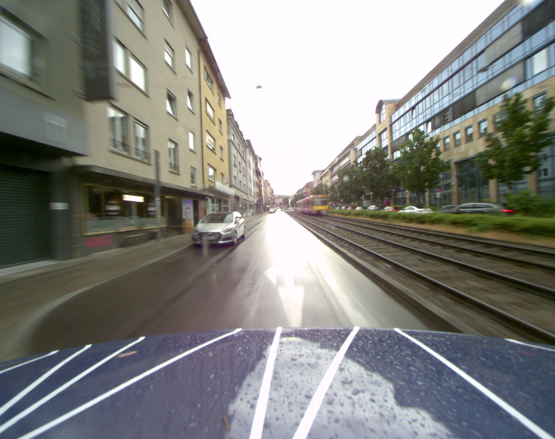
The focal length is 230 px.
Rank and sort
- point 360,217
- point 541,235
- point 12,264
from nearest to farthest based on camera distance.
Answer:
1. point 12,264
2. point 541,235
3. point 360,217

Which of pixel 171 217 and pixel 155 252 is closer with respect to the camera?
pixel 155 252

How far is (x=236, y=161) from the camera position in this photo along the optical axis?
3337 cm

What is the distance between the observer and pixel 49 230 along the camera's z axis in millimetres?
6707

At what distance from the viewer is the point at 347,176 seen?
50.3 metres

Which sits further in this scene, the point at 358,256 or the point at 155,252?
the point at 155,252

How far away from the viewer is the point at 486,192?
74.2 feet

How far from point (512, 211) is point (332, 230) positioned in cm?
1112

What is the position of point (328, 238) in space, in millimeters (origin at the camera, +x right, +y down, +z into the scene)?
(2848, 1074, 12806)

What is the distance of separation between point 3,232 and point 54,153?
2.31m

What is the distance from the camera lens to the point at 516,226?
8528 millimetres

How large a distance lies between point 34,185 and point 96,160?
2.20 meters

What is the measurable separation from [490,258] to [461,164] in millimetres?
24554

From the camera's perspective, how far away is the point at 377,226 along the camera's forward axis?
17.7 meters

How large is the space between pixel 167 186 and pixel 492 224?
14.9 m

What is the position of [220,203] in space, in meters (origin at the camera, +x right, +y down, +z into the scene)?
(-6.90, -1.92, 27.67)

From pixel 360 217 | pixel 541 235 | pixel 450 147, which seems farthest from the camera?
pixel 450 147

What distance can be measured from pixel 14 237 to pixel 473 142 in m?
33.5

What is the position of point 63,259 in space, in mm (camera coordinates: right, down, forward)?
(-6498, 1198, 7038)

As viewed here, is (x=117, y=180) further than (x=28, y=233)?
Yes

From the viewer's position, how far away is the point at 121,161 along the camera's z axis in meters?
9.60

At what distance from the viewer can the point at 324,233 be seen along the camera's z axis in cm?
1528

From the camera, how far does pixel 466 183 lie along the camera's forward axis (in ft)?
81.9
